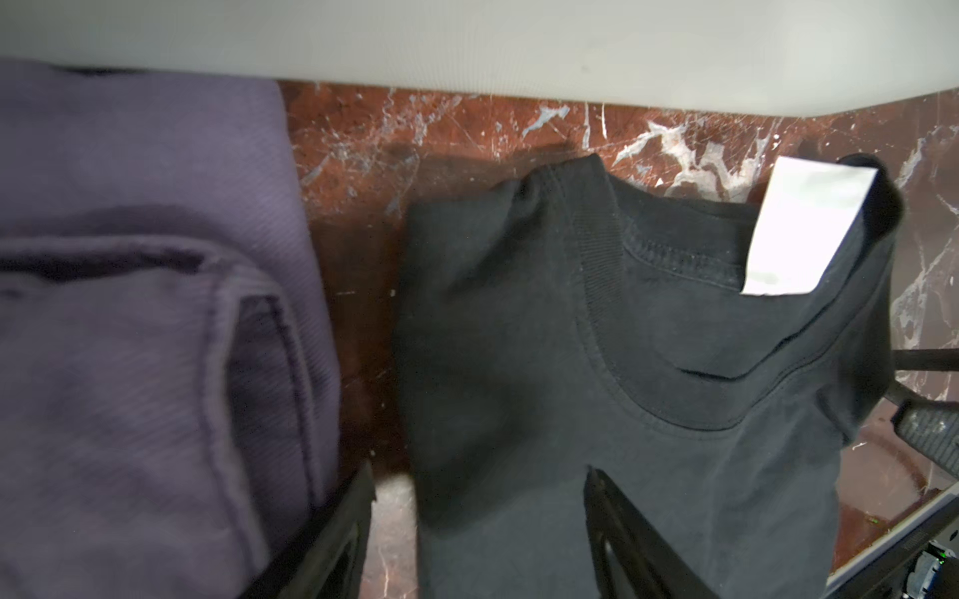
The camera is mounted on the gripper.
From the image, the width of the white neck tag is estimated at 0.032 m.
The distance between the lens and the cloth near (584, 346) is 0.116 m.
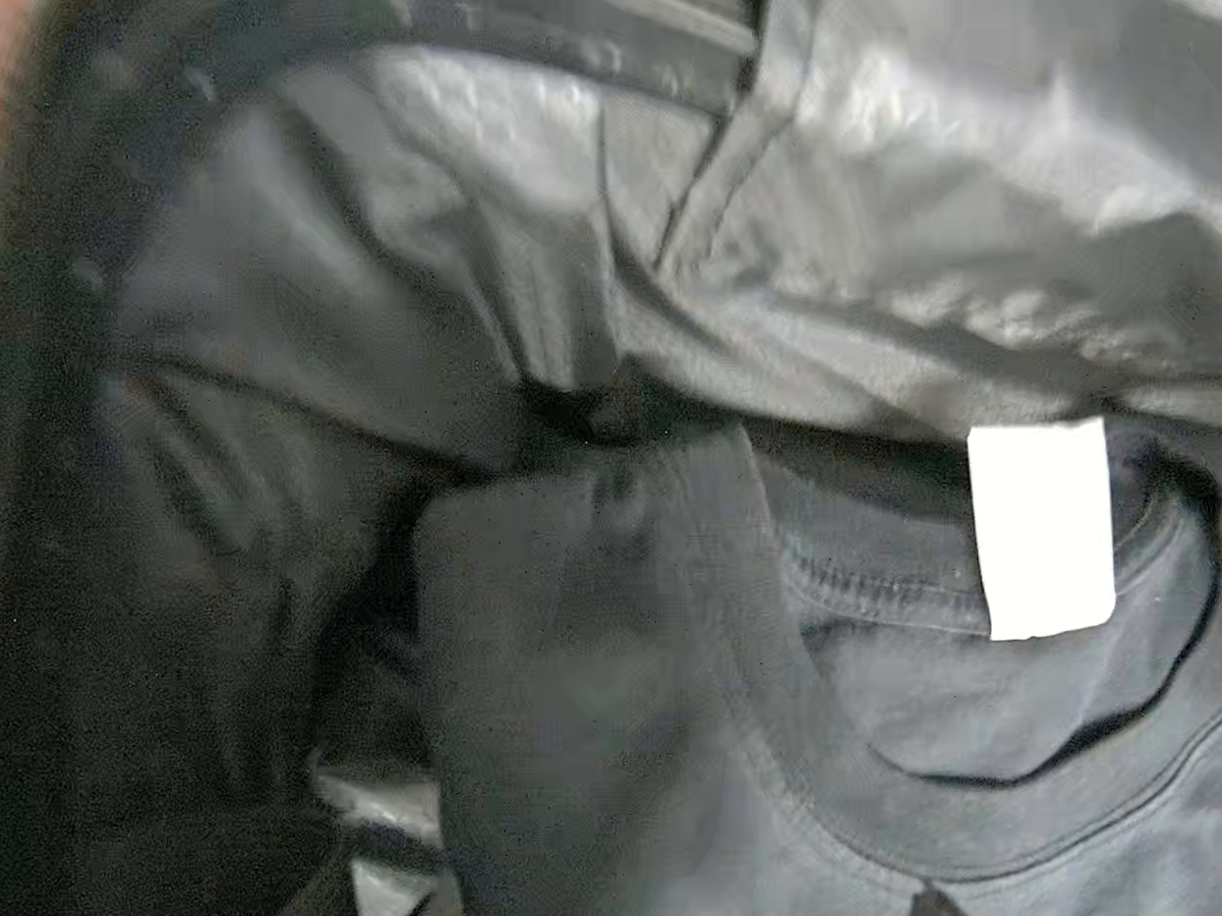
The distance between the lens and the white neck tag is 0.161 m.
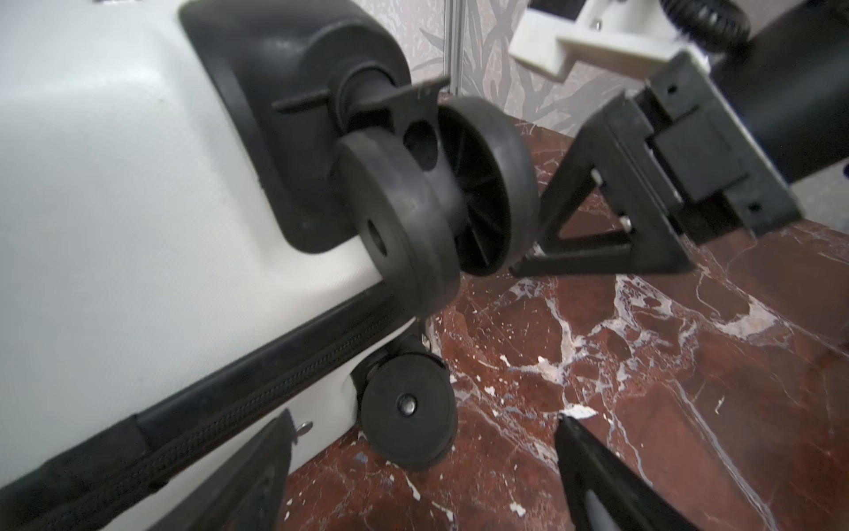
The distance between the lens and the caster wheel near (408, 406) is 0.180 m.
